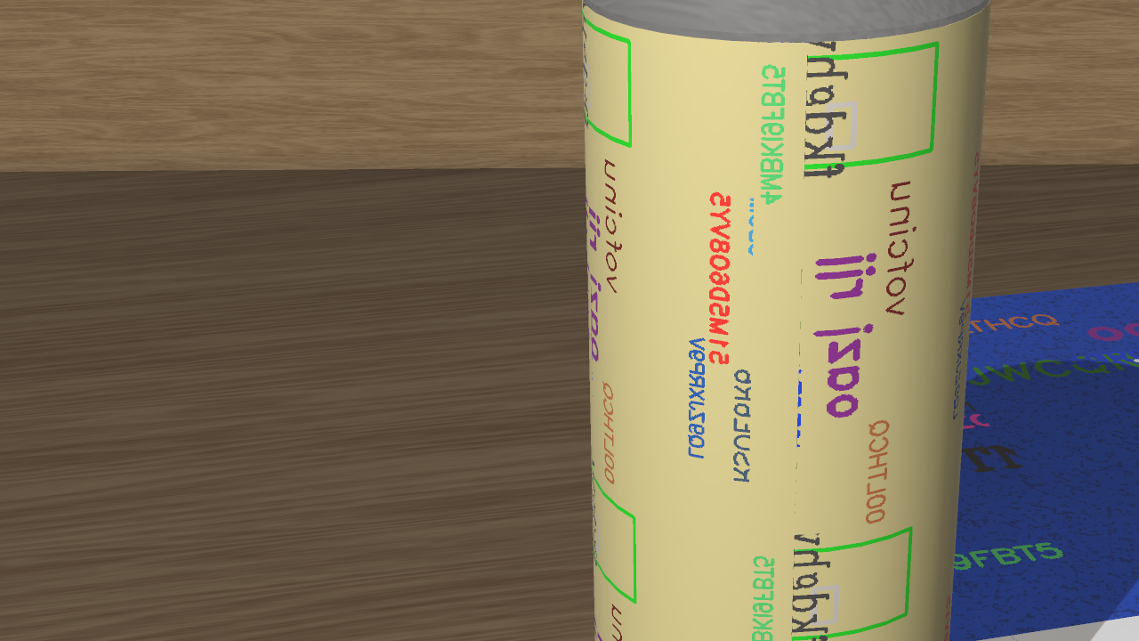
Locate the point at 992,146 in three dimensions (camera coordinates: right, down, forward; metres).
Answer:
(0.644, -0.265, 2.817)

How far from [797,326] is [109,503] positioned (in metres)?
1.728

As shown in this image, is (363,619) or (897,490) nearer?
(897,490)

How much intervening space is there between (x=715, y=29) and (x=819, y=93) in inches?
0.57

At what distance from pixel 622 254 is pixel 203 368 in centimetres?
199.6

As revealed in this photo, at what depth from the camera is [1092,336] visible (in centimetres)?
46.1

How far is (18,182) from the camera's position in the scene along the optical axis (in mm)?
2857

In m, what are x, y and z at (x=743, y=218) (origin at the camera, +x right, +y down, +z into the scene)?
(0.021, -0.013, 0.228)

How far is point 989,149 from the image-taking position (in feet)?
9.249

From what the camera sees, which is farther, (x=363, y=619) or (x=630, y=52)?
(x=363, y=619)

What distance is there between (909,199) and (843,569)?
51 millimetres

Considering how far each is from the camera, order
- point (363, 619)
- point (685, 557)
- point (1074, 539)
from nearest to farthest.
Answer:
1. point (685, 557)
2. point (1074, 539)
3. point (363, 619)

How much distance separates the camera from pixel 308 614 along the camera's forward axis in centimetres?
167.2

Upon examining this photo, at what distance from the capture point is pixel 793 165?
0.737ft

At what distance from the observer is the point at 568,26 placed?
2.778 m

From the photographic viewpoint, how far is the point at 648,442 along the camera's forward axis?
248 millimetres

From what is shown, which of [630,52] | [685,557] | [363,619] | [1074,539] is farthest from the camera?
[363,619]

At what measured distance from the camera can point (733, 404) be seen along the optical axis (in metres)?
0.238

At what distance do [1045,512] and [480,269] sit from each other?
6.900 ft

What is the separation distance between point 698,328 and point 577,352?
1.967 meters

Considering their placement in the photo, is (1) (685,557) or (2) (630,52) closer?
(2) (630,52)

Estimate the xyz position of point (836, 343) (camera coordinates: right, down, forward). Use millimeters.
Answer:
(34, 3, 234)

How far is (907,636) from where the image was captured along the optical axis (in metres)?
0.257
